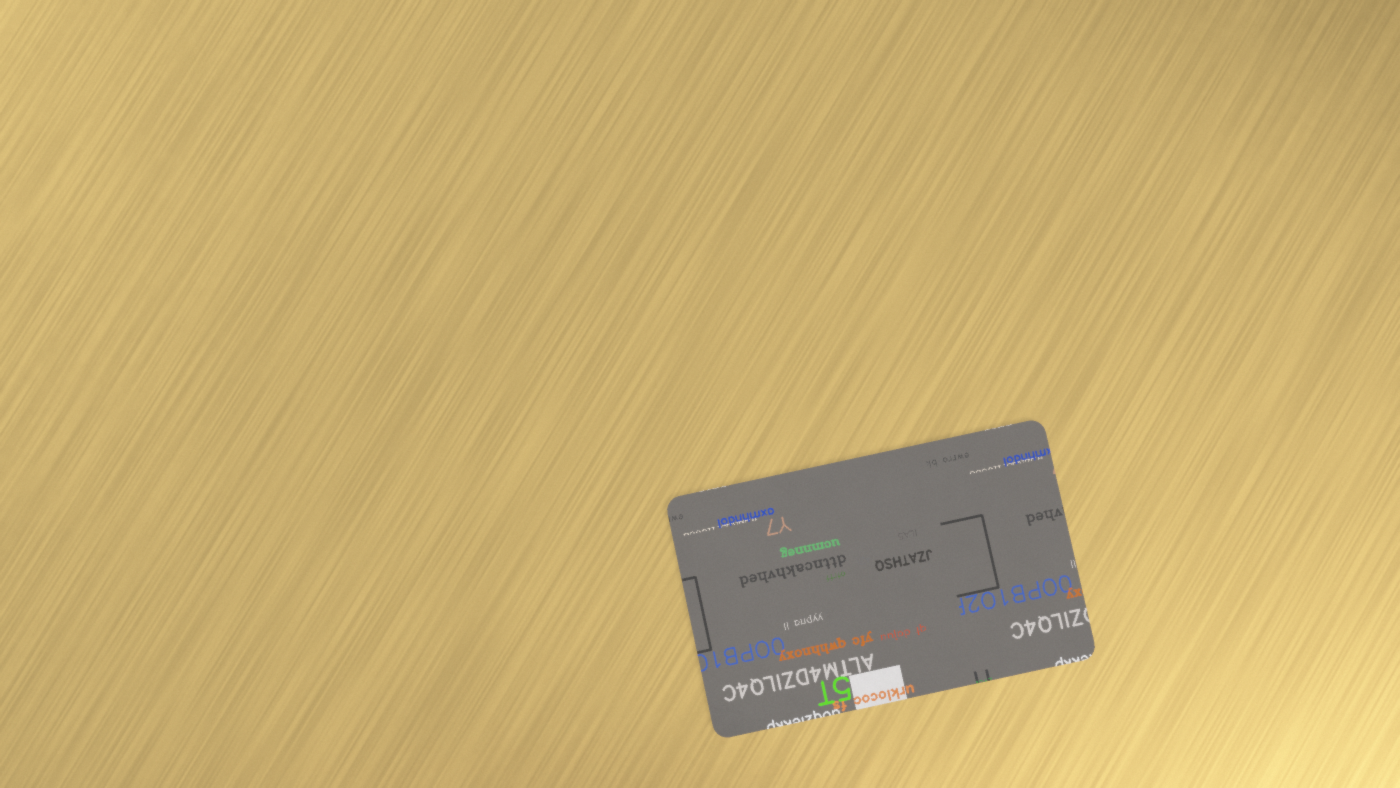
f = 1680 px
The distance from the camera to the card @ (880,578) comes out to 14.6 inches.
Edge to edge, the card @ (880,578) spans 2.1 inches.
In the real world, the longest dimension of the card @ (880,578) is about 3.4 inches.
